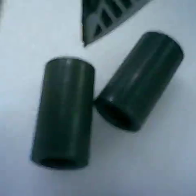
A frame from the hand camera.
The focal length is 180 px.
[request] Point (x=107, y=126) is how far from the camera, in mm? No need to be exact. Leave out the unit.
[reply] 189
[request] Camera distance of point (x=26, y=133), in mm? No need to be exact. Leave out the unit.
[reply] 190
[request] From the camera, how far is point (x=137, y=139), in mm? No need to be exact. Leave out the unit.
[reply] 192
[request] So how far away from us is point (x=147, y=132) in this picture, in mm? No need to be exact. Leave out the unit.
[reply] 189
[request] Less than 300 mm between the lens and point (x=32, y=120)? Yes or no?
[reply] Yes
[request] Q: distance between point (x=32, y=120) and point (x=107, y=126), in mm? No need to be exact. Leave out the unit.
[reply] 76
[request] Does the gap between the lens and point (x=157, y=124) exceed 100 mm? Yes or no?
[reply] Yes
[request] I want to know how far point (x=126, y=136) is from the camera. Give it in mm. No need to be exact. Leave out the unit.
[reply] 190
